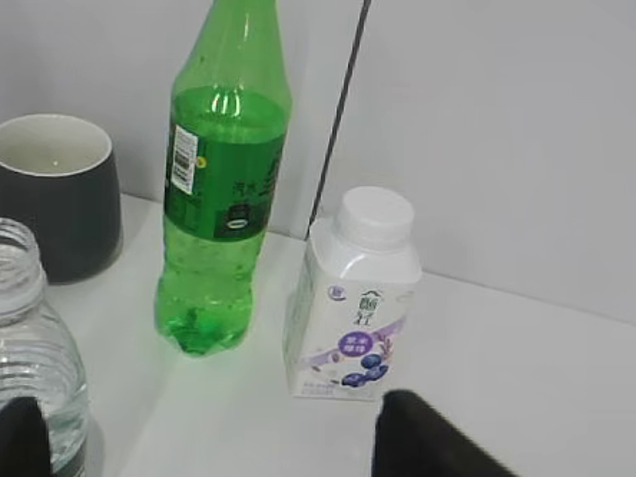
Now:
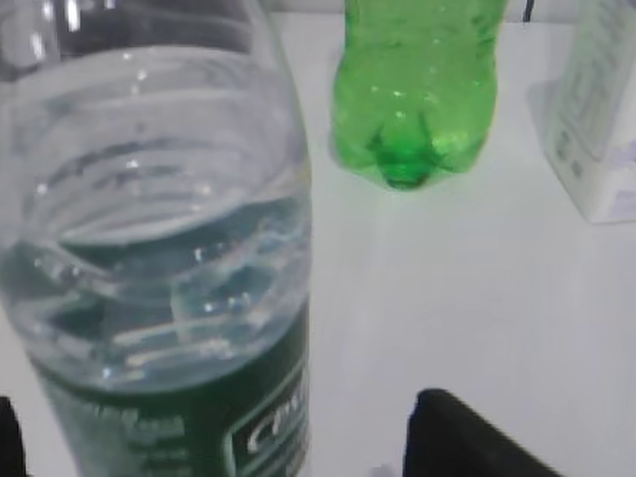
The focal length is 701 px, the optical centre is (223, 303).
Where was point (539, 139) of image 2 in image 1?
[282, 332]
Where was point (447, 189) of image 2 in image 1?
[217, 361]
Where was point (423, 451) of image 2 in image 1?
on the gripper
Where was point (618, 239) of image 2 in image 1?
[300, 409]
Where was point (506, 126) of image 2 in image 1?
[267, 319]
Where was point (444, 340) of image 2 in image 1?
[186, 461]
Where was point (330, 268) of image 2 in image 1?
[132, 406]
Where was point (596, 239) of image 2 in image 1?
[289, 408]
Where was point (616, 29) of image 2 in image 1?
[309, 292]
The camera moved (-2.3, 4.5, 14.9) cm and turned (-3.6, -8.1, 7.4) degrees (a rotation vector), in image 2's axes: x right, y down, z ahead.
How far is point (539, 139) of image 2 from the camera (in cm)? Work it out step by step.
In image 1: (282, 332)
Lens distortion: small
With the camera's turn undone = (282, 332) rotated by (3.6, 8.1, -7.4) degrees = (384, 274)
Shift in x = 384 − 539 = -155 px
Pixels from centre = 384 − 223 = 161 px
Depth = (focal length × move right − pixels from centre × move ahead) / shift = (701 × (-2.3) − 161 × 14.9) / (-155) = (-1612.3 − 2398.9) / (-155) = -4011.2 / (-155) = 25.9 cm
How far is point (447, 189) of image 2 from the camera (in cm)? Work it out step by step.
In image 1: (217, 361)
Lens distortion: small
With the camera's turn undone = (217, 361) rotated by (3.6, 8.1, -7.4) degrees = (321, 311)
Shift in x = 321 − 447 = -126 px
Pixels from centre = 321 − 223 = 98 px
Depth = (focal length × move right − pixels from centre × move ahead) / shift = (701 × (-2.3) − 98 × 14.9) / (-126) = (-1612.3 − 1460.2) / (-126) = -3072.5 / (-126) = 24.4 cm
